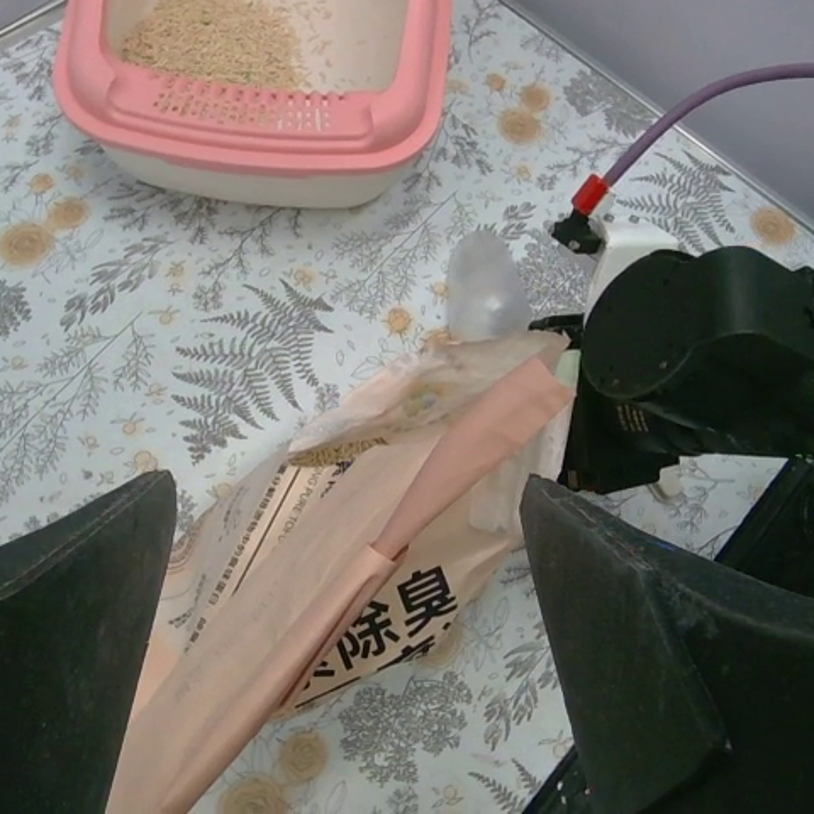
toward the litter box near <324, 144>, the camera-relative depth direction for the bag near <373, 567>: farther
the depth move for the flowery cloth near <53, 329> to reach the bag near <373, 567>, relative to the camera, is closer
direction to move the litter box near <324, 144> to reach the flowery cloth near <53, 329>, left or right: left
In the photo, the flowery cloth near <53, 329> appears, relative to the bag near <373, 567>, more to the left.
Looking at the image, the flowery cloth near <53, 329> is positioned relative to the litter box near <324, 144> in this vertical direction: down.
